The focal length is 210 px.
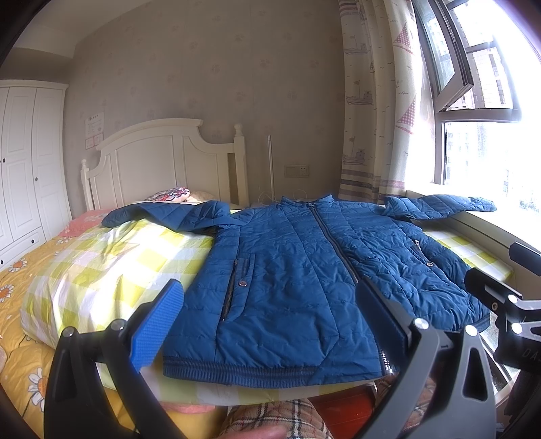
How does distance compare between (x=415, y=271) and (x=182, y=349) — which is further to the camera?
(x=415, y=271)

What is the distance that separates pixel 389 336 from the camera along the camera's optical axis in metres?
0.068

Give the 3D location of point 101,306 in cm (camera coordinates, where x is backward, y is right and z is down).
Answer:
(-23.3, -27.1, 13.6)

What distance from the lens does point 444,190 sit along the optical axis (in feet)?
2.362

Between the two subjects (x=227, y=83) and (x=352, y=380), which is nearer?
(x=352, y=380)

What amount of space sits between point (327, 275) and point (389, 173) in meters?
0.661

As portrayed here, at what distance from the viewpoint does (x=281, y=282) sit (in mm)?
297

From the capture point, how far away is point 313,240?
1.428 ft

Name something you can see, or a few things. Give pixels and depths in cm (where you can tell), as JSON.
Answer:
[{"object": "wardrobe", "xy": [23, 161]}, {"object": "blue quilted jacket", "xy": [304, 277], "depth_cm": 30.1}, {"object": "white headboard", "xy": [162, 161], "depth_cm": 132.0}, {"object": "yellow checked cover", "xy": [101, 266], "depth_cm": 30.8}]

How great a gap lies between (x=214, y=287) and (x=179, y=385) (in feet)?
0.525

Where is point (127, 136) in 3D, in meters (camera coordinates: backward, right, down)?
(-1.226, -1.095, -0.661)

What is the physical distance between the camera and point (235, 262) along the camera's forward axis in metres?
0.375

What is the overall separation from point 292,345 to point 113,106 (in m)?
2.010

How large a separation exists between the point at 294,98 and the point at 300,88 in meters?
0.083

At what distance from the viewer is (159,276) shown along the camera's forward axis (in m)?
0.359

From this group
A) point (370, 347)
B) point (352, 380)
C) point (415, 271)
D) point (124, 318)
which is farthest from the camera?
point (415, 271)

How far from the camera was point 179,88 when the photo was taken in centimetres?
118.3

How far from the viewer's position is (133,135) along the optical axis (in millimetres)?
1227
